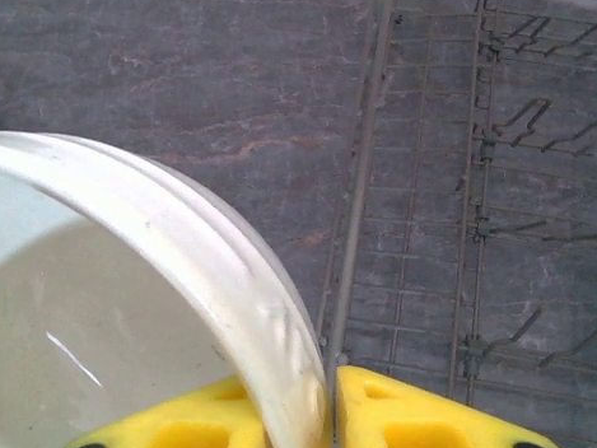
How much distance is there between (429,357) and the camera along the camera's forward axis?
1.385ft

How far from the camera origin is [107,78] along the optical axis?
1.731 feet

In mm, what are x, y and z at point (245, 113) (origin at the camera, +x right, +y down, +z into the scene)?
(-54, -113, 505)

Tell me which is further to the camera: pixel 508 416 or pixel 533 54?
pixel 533 54

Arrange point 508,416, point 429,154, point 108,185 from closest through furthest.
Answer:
1. point 108,185
2. point 508,416
3. point 429,154

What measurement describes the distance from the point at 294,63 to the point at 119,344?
437 mm

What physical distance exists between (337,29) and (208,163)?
20.5 centimetres

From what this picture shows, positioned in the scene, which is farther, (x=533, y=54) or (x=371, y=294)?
(x=533, y=54)

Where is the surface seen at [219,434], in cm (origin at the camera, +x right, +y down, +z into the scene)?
(-1.1, 3.0, 7.2)

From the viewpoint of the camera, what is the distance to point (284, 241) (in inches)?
18.13

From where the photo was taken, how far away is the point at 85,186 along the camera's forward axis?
72 mm

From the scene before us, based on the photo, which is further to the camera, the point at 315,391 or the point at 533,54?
the point at 533,54

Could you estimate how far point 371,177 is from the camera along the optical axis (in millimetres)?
476

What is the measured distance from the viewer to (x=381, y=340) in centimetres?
42.9

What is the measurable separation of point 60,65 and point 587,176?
55.4cm

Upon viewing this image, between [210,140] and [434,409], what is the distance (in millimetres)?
451

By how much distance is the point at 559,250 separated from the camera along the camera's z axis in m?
0.44

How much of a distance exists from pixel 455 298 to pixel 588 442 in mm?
151

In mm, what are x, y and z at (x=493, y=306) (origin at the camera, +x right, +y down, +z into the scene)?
(170, 71, 432)

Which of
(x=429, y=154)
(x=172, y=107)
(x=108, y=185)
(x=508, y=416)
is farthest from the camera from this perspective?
(x=172, y=107)

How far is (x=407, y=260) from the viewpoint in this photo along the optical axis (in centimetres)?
44.9

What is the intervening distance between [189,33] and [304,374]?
52.9cm

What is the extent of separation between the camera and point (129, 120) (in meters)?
0.51
